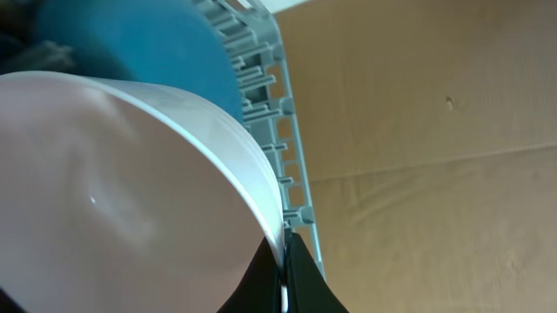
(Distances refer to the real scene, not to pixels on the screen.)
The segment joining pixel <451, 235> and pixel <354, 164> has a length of 8.8 inches.
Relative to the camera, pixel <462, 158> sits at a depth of 20.4 inches.
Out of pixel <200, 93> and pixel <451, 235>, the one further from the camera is pixel <451, 235>.
